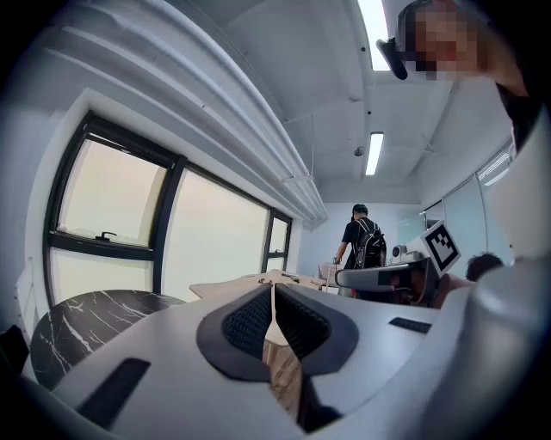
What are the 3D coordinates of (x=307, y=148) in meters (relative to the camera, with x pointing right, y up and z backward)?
(0.766, 1.628, -2.669)

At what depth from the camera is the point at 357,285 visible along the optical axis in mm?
139

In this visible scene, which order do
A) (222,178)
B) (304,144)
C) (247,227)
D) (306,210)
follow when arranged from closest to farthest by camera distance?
(222,178)
(247,227)
(304,144)
(306,210)

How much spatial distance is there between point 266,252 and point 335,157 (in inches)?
106.69

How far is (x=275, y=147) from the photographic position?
1.18m

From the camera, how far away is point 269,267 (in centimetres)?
247.2

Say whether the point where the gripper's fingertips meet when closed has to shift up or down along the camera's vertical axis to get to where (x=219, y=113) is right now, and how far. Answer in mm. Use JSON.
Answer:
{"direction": "up", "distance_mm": 805}

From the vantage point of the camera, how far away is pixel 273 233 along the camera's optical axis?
256.5cm

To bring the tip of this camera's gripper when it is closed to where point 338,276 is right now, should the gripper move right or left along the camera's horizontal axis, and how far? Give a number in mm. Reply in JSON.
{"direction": "right", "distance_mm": 81}

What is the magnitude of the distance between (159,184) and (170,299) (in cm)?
91.3

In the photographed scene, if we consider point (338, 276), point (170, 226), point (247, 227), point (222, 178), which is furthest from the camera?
point (247, 227)

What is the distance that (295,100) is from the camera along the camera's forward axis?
1.62 meters

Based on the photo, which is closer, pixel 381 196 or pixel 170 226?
pixel 170 226

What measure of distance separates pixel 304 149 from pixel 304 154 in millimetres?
127

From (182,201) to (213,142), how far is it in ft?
2.07

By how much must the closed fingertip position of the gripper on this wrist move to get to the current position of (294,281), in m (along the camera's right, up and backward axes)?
(0.223, -0.656, -1.291)

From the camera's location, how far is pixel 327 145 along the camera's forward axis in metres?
2.49

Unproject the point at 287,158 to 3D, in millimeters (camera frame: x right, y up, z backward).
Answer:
(138, 641, -1272)

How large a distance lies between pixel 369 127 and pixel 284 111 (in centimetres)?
162.0

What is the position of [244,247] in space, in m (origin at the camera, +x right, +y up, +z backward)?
(-0.427, -0.402, -1.868)

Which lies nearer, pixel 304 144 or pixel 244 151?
pixel 244 151

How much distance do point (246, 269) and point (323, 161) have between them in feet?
10.04

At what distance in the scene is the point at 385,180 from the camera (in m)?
3.06

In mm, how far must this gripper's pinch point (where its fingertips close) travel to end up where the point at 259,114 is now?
1023

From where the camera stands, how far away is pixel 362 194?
3.30 meters

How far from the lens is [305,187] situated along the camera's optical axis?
1.98 metres

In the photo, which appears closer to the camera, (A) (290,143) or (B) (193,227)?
(A) (290,143)
